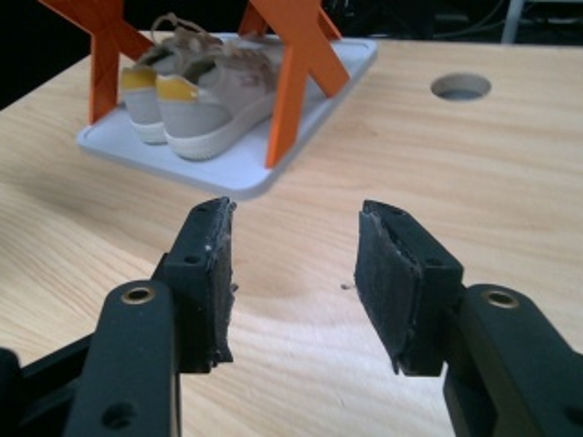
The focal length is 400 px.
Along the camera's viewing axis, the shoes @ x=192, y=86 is 29.9 cm out.
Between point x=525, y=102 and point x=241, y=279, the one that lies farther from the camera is point x=525, y=102.
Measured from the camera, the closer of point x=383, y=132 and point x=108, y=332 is point x=108, y=332.
